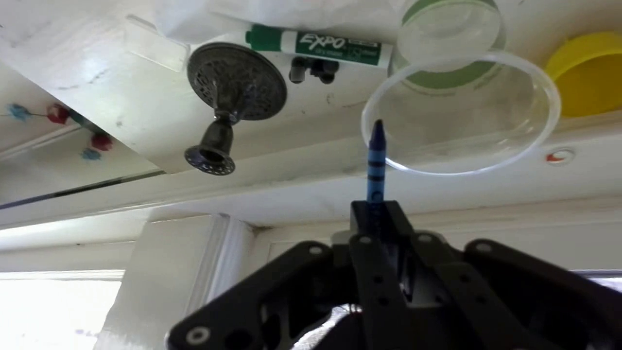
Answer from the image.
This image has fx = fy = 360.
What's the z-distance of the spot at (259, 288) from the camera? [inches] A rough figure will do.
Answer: The spot at (259, 288) sits about 4 inches away.
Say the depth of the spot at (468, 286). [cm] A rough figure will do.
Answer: 9 centimetres or so.
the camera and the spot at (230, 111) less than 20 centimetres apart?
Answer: no
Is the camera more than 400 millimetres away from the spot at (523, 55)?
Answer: no
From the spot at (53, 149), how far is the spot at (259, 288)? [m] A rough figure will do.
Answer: Best guess: 1.14 metres.
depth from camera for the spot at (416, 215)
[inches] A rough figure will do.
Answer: Close to 15 inches.
